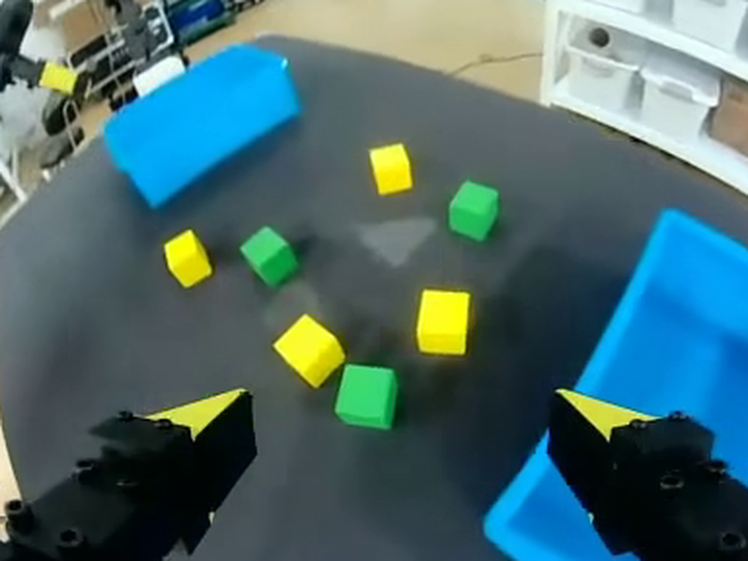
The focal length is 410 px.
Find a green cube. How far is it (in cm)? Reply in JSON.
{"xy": [367, 394], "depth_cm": 22.5}
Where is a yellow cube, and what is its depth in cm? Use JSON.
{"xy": [308, 349], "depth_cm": 24.8}
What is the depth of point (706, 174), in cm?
134.6
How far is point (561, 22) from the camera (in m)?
1.322
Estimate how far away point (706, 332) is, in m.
0.249
